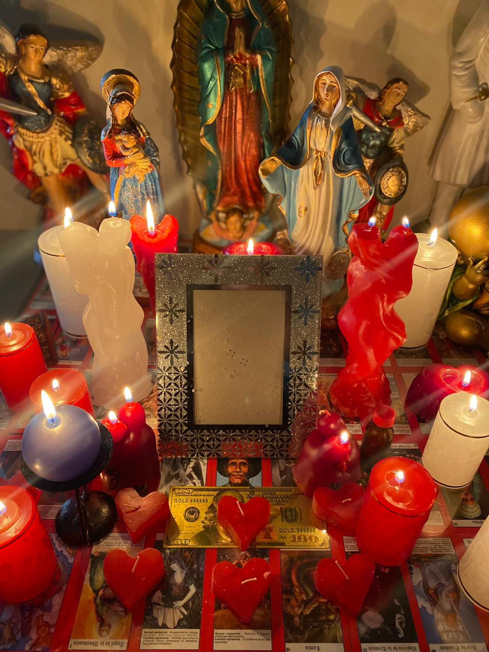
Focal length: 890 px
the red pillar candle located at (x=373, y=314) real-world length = 20.6 cm
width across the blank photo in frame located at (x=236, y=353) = 15.9 cm
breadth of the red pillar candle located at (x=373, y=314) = 6.2 cm
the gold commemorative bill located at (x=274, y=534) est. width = 5.7 cm
